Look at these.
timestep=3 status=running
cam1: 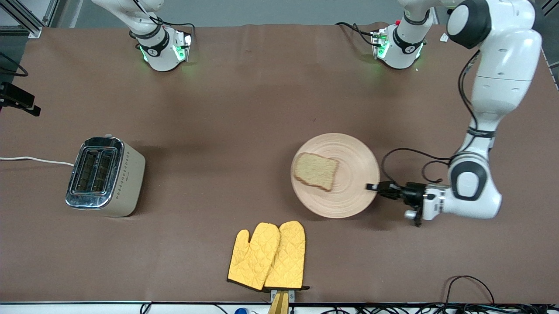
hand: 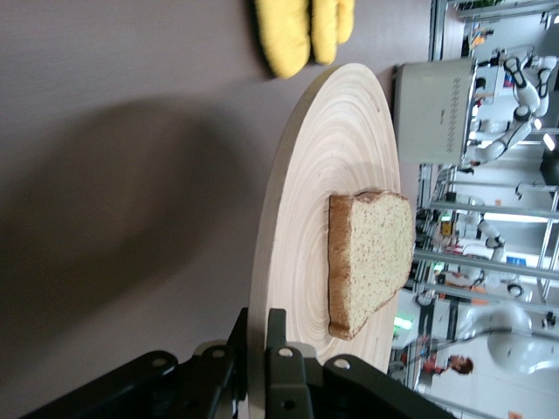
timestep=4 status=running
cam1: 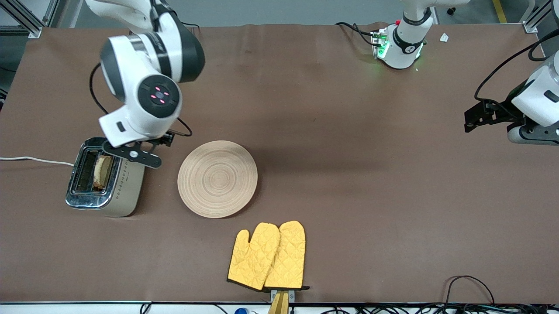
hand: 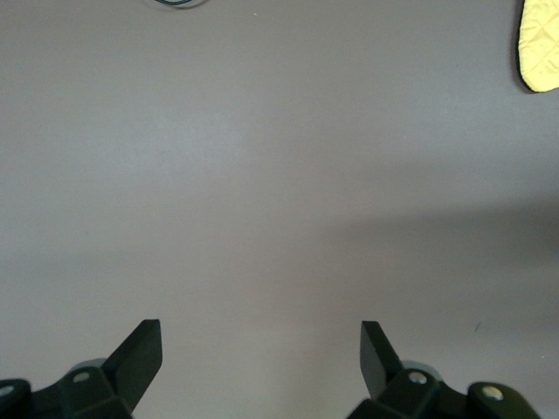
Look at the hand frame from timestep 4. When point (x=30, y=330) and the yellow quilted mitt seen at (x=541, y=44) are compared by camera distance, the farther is point (x=30, y=330).
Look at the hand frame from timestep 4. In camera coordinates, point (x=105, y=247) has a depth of 0.628m.
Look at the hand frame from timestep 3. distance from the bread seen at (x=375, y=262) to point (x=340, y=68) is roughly 0.161m
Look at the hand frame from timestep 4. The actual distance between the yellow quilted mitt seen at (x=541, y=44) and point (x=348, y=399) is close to 0.707m.
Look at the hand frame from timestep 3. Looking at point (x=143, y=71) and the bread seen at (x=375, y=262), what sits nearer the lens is point (x=143, y=71).
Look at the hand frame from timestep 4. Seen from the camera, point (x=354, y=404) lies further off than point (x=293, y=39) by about 0.113m.
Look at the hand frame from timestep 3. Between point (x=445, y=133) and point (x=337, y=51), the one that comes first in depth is point (x=337, y=51).
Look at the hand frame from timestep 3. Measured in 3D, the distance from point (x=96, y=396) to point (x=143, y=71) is 0.182m.
